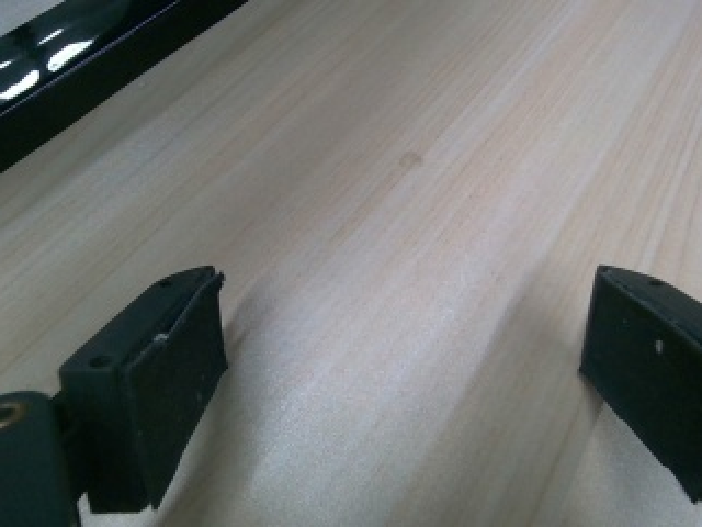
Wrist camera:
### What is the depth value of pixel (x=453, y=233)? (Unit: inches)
It's 4.7 in away.

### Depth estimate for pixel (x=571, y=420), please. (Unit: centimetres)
Looks like 9.7 cm.

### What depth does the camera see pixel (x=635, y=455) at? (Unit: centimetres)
About 9.4 cm.

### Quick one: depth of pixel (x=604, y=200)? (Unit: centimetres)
12.4 cm from the camera.

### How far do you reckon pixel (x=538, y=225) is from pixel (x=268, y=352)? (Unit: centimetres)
My estimate is 7.4 cm.

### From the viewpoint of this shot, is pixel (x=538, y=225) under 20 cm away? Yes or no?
Yes.

